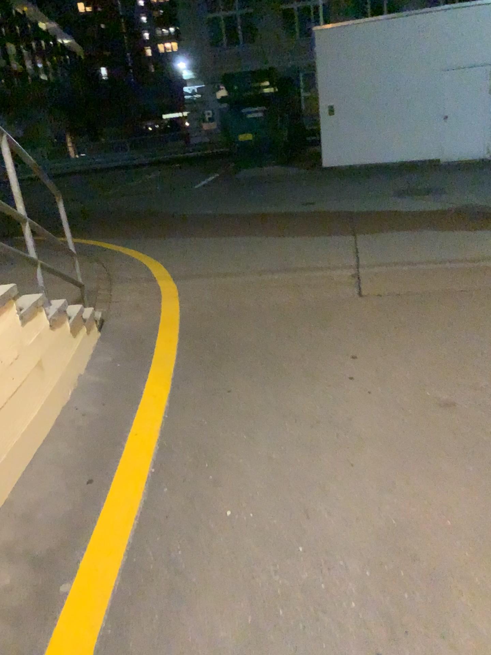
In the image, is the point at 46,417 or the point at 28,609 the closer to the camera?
the point at 28,609

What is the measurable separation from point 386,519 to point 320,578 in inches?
14.3

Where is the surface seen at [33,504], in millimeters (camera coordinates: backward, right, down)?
(-2262, -880, 766)

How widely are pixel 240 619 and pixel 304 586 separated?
0.76 ft

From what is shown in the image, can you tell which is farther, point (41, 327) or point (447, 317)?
point (447, 317)

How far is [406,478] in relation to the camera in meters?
2.17

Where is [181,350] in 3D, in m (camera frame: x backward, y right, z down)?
(-3.63, -0.42, 0.20)

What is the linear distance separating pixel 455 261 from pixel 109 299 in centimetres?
312

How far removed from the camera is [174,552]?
6.33ft

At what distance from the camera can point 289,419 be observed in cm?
268

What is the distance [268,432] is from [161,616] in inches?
41.4

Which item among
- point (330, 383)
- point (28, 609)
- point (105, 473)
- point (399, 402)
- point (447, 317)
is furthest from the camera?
point (447, 317)

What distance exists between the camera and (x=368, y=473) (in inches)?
87.6

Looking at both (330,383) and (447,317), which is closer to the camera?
(330,383)

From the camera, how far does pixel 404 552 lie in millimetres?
1817

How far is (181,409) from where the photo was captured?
9.50 ft

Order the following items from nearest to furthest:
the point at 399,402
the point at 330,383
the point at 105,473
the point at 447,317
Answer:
the point at 105,473 → the point at 399,402 → the point at 330,383 → the point at 447,317

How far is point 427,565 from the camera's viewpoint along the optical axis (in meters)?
1.76

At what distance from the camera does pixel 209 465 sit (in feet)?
7.85

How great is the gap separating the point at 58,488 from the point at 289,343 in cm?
173

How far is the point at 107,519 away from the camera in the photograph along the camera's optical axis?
2133 mm

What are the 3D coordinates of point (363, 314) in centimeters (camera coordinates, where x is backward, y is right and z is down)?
(-388, 85, -4)

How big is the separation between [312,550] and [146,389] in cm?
157
